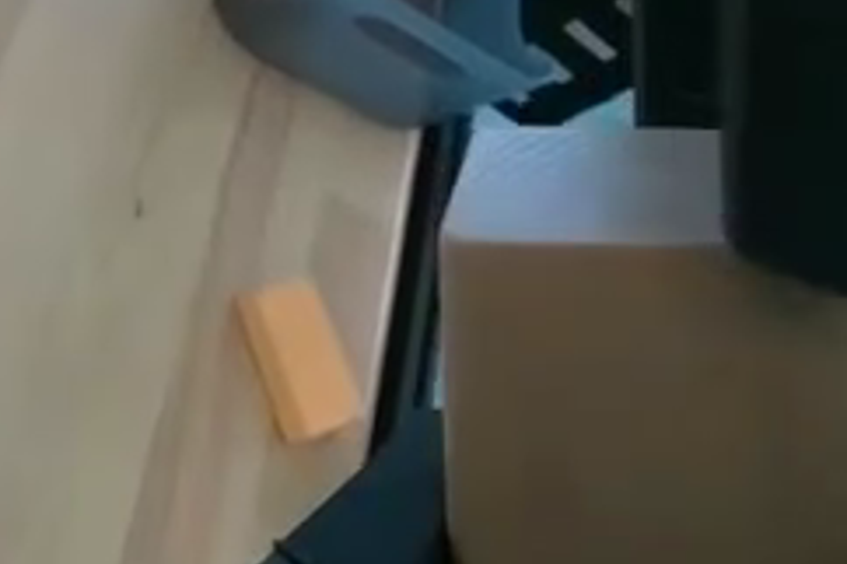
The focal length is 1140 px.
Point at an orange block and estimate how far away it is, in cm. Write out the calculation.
Location: (281, 313)
Opposite edges: (274, 285), (326, 433)
Apparent size = √((326 - 274)² + (433 - 285)²) = 157 px
Real size ≈ 6.4 cm
Depth = focal length · real size / apparent size = 1140 · 6.4 / 157 = 46.5 cm
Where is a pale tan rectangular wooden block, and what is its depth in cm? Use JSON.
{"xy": [663, 376], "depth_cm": 7.7}
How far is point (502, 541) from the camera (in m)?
0.080
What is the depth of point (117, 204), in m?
0.430
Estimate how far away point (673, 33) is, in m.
0.119
